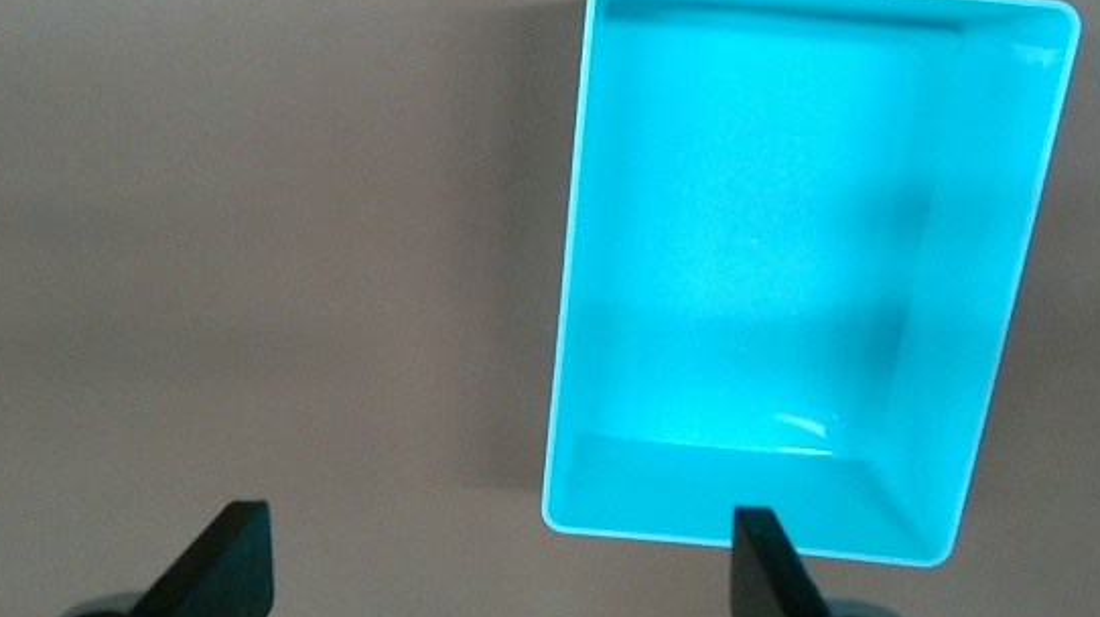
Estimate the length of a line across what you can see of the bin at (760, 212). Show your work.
Physical size ≈ 23.0 cm
Edge pixels: (567, 243), (1018, 286)
Size in pixels = √((1018 − 567)² + (286 − 243)²) = 453 px
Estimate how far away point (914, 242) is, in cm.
45.6
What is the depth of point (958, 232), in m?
0.417
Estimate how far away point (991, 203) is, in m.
0.388
